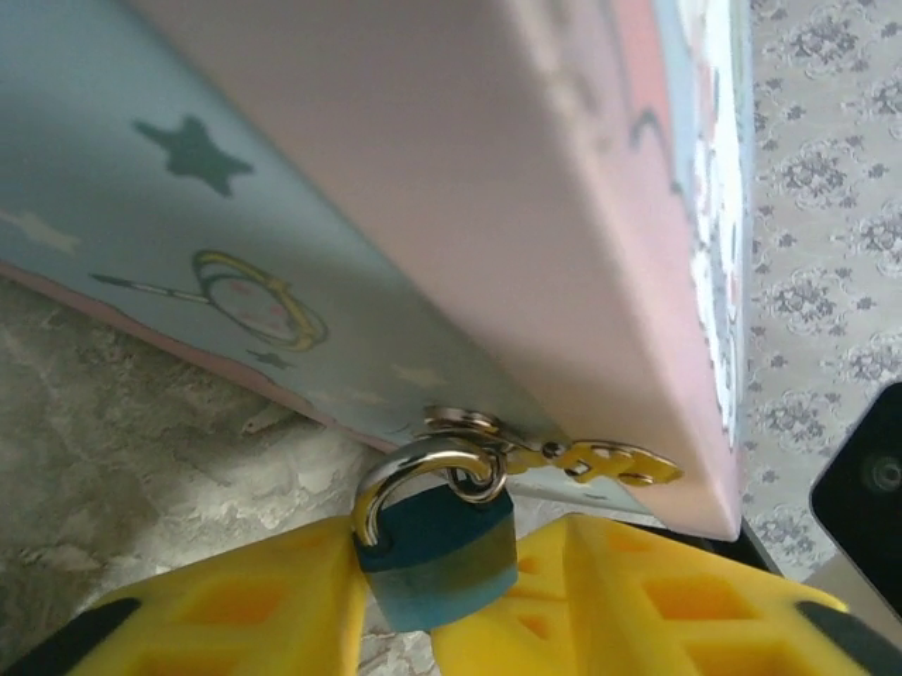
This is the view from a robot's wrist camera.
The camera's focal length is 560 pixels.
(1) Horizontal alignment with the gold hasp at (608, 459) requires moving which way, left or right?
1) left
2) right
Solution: 2
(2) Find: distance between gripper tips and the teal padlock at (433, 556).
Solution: 0.012 metres
